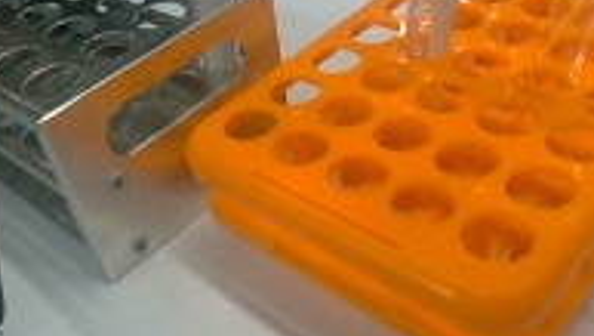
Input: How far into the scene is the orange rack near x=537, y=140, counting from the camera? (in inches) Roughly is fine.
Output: Around 8 inches.
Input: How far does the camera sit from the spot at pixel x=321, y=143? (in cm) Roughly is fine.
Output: Around 21 centimetres.
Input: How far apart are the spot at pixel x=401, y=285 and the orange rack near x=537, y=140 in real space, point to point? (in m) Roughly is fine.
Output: Around 0.06 metres.
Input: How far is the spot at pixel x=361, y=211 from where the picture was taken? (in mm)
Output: Around 185 millimetres.
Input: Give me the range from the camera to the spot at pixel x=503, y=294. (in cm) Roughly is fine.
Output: Around 16 centimetres.
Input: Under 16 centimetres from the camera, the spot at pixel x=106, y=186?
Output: No.
